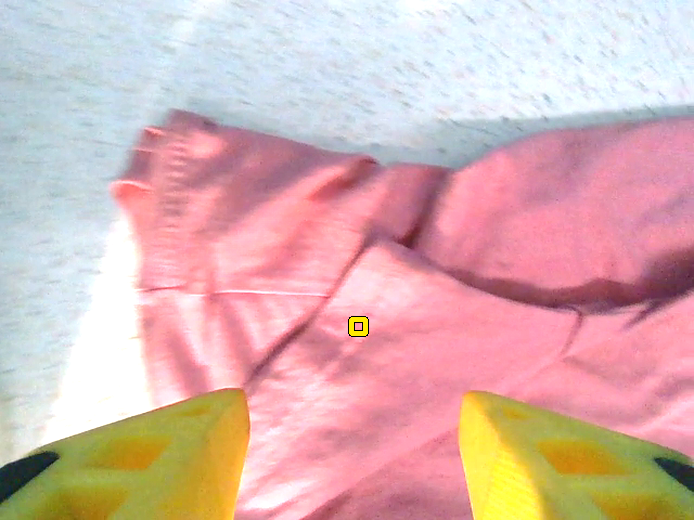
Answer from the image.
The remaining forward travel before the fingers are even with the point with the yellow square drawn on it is 96 millimeters.
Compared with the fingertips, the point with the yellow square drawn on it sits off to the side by 2 millimeters to the right.
